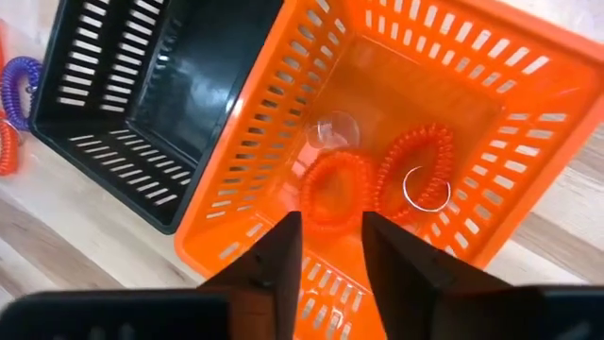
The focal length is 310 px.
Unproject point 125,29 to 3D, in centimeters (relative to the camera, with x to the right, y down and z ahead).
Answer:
(-10.8, -8.4, 18.1)

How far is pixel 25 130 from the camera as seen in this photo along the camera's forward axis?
248 mm

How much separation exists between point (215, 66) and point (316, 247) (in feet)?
0.42

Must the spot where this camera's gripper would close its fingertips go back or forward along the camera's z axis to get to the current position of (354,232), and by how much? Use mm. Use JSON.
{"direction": "forward", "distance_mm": 66}

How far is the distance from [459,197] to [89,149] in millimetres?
203

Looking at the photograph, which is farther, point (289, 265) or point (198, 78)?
point (198, 78)

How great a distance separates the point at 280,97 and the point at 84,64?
0.12 metres

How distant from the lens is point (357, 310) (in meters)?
0.16

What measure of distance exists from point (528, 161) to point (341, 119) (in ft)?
0.29

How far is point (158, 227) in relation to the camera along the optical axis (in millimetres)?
155

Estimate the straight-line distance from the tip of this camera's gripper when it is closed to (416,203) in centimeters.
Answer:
6.6

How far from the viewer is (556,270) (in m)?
0.15

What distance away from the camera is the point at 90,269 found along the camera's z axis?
24.6 cm

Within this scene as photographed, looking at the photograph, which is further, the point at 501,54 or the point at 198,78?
the point at 198,78

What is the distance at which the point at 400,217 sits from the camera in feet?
0.53

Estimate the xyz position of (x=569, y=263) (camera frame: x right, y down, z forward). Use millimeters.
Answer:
(129, 45, 149)

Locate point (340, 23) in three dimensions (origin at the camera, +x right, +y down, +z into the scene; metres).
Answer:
(0.016, -0.073, 0.150)

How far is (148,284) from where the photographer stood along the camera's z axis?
0.23m

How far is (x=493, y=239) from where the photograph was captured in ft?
0.35

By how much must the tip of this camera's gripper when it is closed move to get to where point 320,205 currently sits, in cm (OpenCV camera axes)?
(-0.3, 0.1, 7.0)

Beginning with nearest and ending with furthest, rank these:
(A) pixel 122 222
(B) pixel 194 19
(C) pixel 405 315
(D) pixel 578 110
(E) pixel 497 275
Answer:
(C) pixel 405 315 < (D) pixel 578 110 < (E) pixel 497 275 < (B) pixel 194 19 < (A) pixel 122 222

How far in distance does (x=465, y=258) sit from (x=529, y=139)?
0.171 feet

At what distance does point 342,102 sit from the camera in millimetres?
170

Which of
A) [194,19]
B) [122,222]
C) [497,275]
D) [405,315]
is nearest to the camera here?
[405,315]

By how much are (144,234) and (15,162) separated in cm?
14.0

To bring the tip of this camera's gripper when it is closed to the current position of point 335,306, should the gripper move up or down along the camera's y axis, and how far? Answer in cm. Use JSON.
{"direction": "down", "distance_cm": 5.2}

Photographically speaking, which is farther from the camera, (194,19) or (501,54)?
(194,19)
